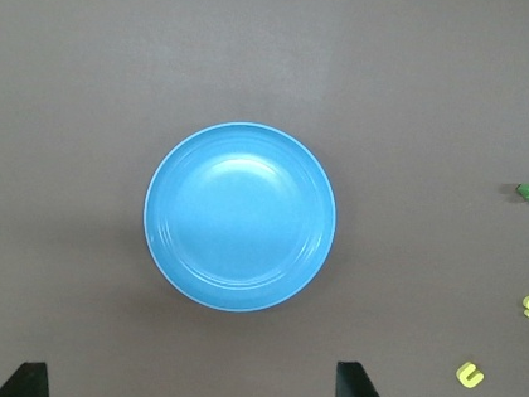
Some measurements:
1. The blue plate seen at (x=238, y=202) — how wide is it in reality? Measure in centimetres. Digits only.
19.7
